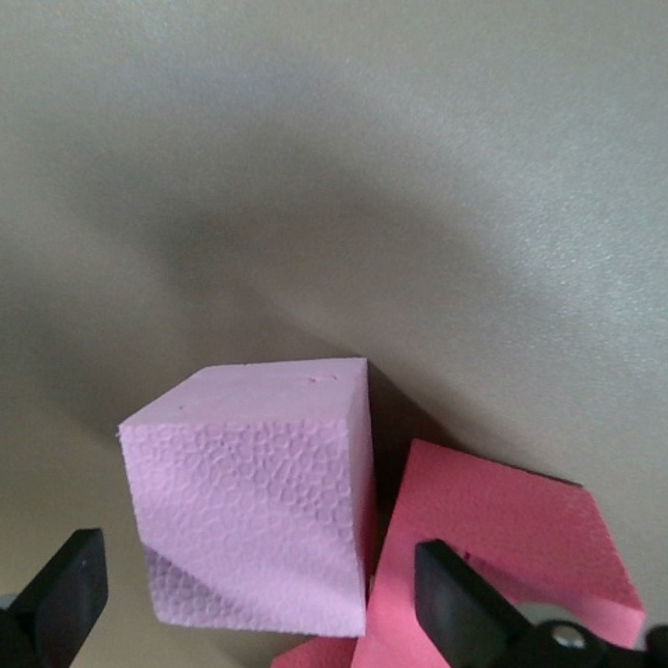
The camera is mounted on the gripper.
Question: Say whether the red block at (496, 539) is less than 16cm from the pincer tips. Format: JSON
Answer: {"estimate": true}

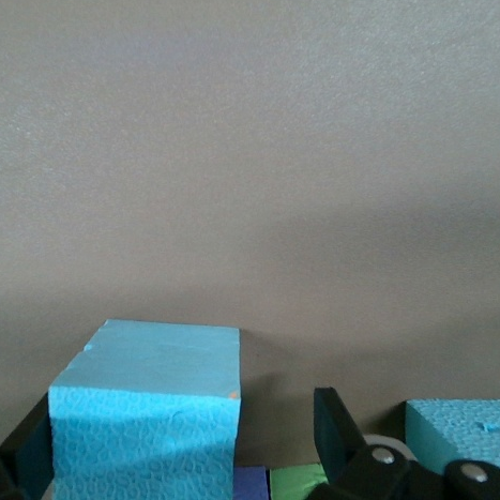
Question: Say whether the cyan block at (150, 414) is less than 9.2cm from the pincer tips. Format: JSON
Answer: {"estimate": true}

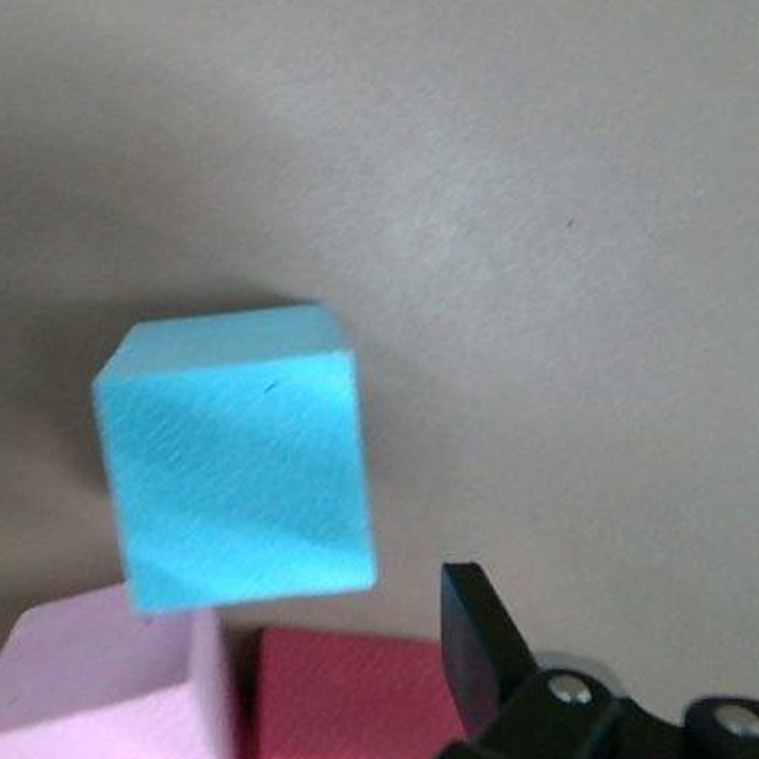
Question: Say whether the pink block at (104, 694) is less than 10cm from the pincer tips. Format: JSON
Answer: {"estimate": true}

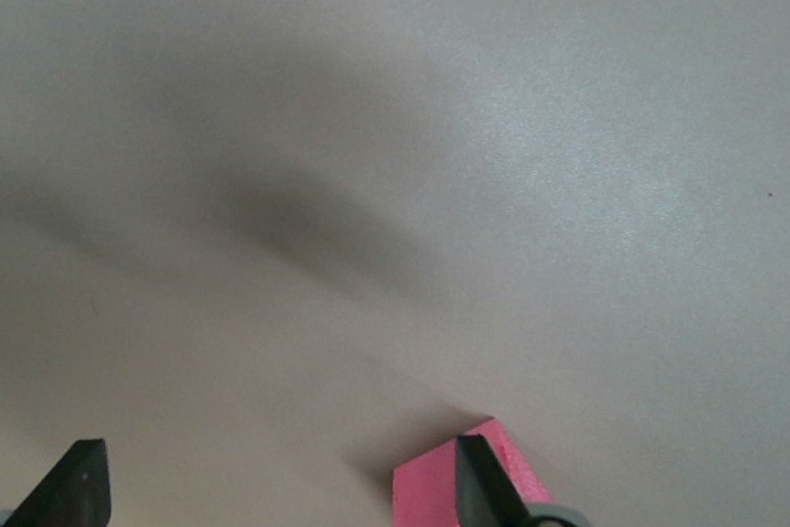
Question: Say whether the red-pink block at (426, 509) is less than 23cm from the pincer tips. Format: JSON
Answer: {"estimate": true}

